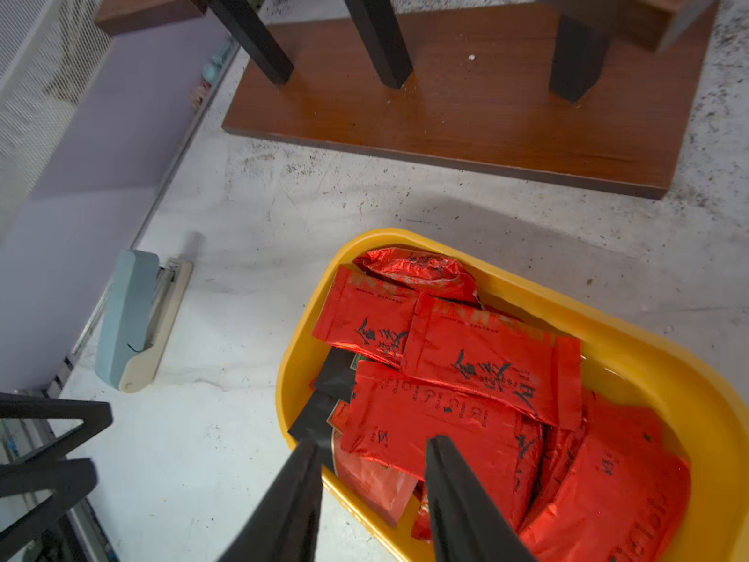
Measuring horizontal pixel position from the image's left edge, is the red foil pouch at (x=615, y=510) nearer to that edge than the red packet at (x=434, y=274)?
no
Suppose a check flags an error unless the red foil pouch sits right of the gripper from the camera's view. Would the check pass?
yes
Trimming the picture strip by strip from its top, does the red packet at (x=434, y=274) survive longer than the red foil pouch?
no
